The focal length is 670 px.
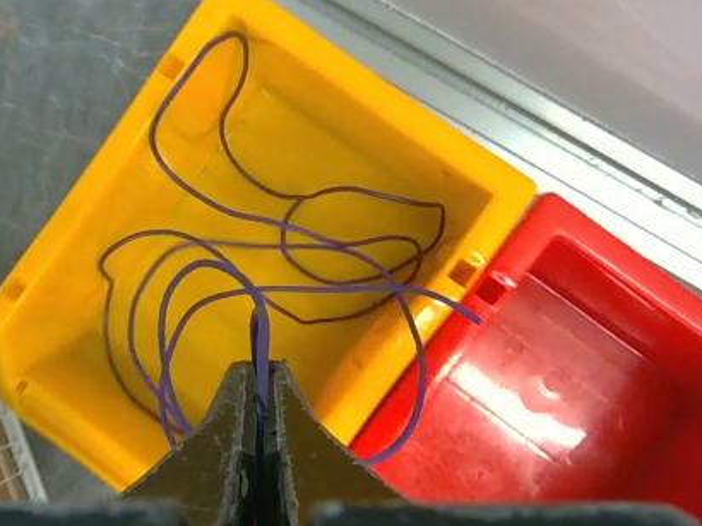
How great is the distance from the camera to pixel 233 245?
0.926 feet

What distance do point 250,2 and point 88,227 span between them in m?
0.089

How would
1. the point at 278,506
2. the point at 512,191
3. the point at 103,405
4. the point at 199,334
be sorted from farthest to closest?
the point at 199,334
the point at 103,405
the point at 512,191
the point at 278,506

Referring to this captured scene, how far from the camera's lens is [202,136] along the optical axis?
262mm

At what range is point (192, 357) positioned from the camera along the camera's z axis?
28.0 cm

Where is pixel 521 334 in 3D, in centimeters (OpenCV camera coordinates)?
(6.9, 3.0, 28.4)

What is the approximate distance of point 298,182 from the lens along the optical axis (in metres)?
0.284

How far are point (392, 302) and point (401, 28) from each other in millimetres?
167

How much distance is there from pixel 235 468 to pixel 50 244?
151 mm

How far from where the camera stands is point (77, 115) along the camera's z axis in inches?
11.31

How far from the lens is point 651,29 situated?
24.1cm

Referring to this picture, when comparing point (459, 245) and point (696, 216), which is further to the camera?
point (696, 216)

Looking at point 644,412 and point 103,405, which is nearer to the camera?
point 103,405

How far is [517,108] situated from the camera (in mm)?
331

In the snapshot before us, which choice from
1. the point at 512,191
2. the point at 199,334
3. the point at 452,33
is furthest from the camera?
the point at 452,33

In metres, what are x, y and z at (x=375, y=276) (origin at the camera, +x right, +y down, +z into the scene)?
(0.010, 0.006, 0.280)

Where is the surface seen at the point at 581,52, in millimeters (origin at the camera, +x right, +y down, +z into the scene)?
(89, -82, 279)

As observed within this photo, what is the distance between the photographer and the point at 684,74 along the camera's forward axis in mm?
255

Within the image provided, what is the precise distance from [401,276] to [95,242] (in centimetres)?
12.3

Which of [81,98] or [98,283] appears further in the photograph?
[81,98]

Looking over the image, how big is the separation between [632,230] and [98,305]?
0.246m

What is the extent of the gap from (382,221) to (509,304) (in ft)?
0.203

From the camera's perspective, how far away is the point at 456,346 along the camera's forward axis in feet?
0.673
